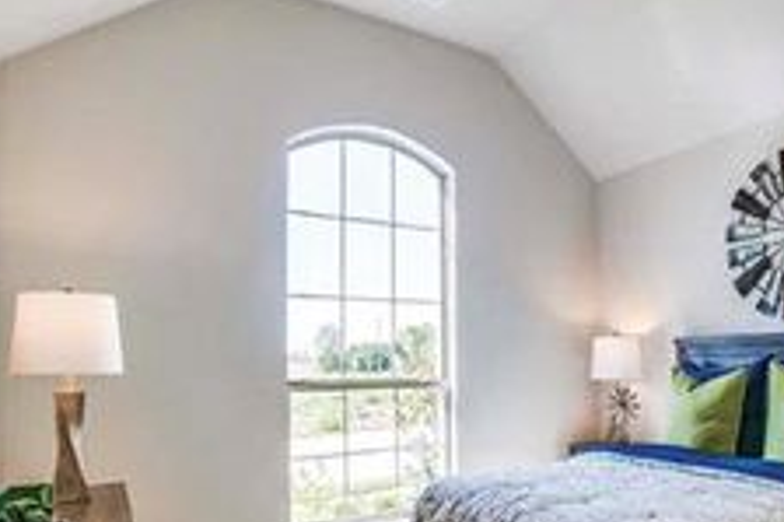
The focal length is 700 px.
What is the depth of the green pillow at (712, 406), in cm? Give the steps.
Endpoints: (726, 371), (725, 455)
Actual size: about 30.7 cm
Size in the image = sqrt((726 - 725)^2 + (455 - 371)^2) = 84 px
Depth = focal length * actual size / size in the image = 700 * 30.7 / 84 = 255.8 cm
